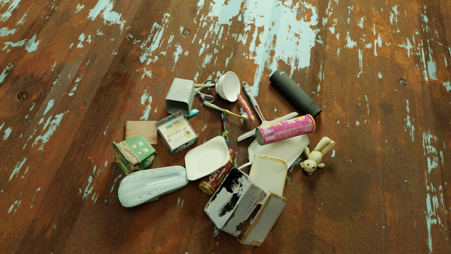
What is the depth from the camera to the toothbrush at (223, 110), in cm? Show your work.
Edge pixels: (203, 102), (248, 119)
Physical size across the view ≈ 18.8 cm
Apparent size = √((248 − 203)² + (119 − 102)²) = 48 px
Focal length ≈ 320 px
Depth = focal length × physical size ÷ apparent size = 320 × 18.8 ÷ 48 = 125.3 cm
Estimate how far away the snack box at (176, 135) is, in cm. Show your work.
Edge pixels: (168, 116), (186, 148)
Physical size across the view ≈ 13.4 cm
Apparent size = √((186 − 168)² + (148 − 116)²) = 37 px
Depth = focal length × physical size ÷ apparent size = 320 × 13.4 ÷ 37 = 115.9 cm
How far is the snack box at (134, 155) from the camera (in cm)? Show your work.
Edge pixels: (114, 161), (154, 148)
Physical size across the view ≈ 14.2 cm
Apparent size = √((154 − 114)² + (161 − 148)²) = 42 px
Depth = focal length × physical size ÷ apparent size = 320 × 14.2 ÷ 42 = 108.2 cm
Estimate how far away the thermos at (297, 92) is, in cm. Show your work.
Edge pixels: (273, 73), (316, 116)
Physical size across the view ≈ 25.2 cm
Apparent size = √((316 − 273)² + (116 − 73)²) = 61 px
Depth = focal length × physical size ÷ apparent size = 320 × 25.2 ÷ 61 = 132.2 cm
